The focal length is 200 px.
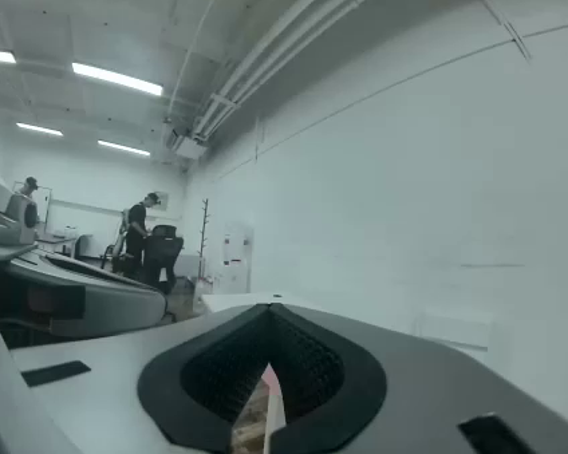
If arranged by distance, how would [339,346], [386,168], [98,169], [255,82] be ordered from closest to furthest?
1. [339,346]
2. [386,168]
3. [255,82]
4. [98,169]

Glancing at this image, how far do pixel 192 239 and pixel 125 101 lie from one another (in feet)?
9.798

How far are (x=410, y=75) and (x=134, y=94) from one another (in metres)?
3.826

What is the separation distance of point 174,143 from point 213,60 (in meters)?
1.806

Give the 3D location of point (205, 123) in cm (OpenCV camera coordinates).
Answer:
(-117.1, -152.2, 266.1)

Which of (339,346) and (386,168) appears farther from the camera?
(386,168)

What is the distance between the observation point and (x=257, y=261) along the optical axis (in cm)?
205.5

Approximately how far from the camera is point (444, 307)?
797 millimetres

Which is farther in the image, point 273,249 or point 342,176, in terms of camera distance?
point 273,249

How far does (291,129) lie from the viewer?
1.837 metres

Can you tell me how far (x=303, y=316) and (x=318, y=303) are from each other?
141.0 centimetres

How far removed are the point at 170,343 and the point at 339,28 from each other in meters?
2.401

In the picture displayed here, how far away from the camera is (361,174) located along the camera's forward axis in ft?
4.029

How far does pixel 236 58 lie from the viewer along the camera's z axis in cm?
206.5

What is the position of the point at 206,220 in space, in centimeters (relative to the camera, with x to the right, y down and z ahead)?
(-127.2, -9.6, 322.8)

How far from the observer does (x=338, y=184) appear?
1.370m

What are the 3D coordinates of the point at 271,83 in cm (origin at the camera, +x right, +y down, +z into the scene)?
(-15.9, -188.1, 228.1)

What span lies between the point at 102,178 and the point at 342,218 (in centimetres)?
558.8

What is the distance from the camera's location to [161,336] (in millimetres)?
68

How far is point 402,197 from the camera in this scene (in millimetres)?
1015

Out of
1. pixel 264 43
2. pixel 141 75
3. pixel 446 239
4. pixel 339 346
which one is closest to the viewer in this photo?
pixel 339 346

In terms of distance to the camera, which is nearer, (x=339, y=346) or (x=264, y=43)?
(x=339, y=346)

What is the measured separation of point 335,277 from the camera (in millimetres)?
1320
